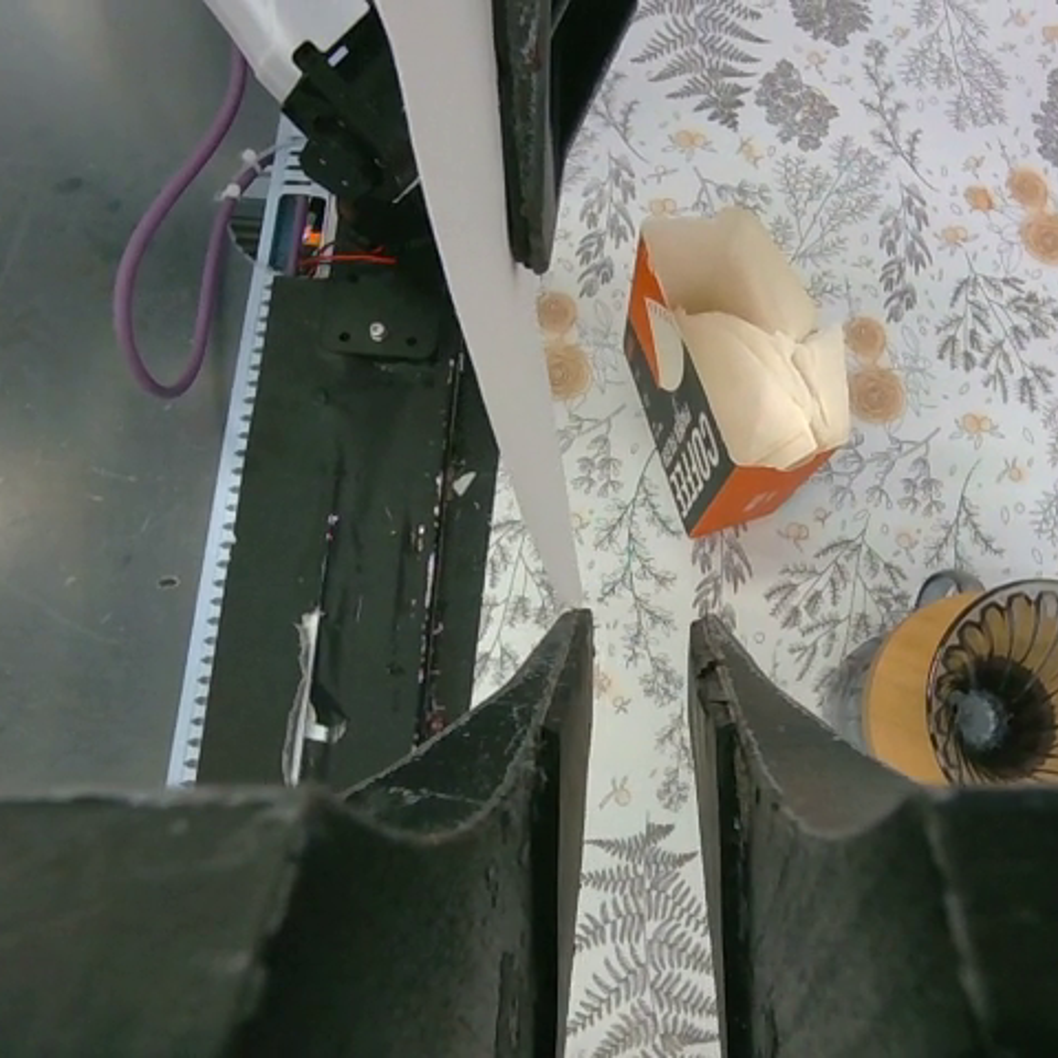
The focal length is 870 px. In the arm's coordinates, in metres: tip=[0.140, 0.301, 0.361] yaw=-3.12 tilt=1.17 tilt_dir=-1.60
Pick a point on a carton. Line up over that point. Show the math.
Carton: pixel (739, 380)
Spot straight below the gripper: (574, 735)
Error right in the image ~ 0.077 m
Error up in the image ~ 0.165 m
Image right, in the arm's axes = (cos(yaw), sin(yaw)) = (cos(-3.12), sin(-3.12)) = (-1.000, -0.022)
Image up, in the arm's axes = (-sin(yaw), cos(yaw)) = (0.022, -1.000)
Move = error right * image right + error up * image up = 0.077 * (-1.000, -0.022) + 0.165 * (0.022, -1.000) = (-0.073, -0.167) m
Target = tip + move = (0.140, 0.301) + (-0.073, -0.167) = (0.067, 0.134) m
Length of the move = sqrt((-0.073)**2 + (-0.167)**2) = 0.182 m
Lined up already (within 0.02 m)? 0.182 >= 0.02, so no
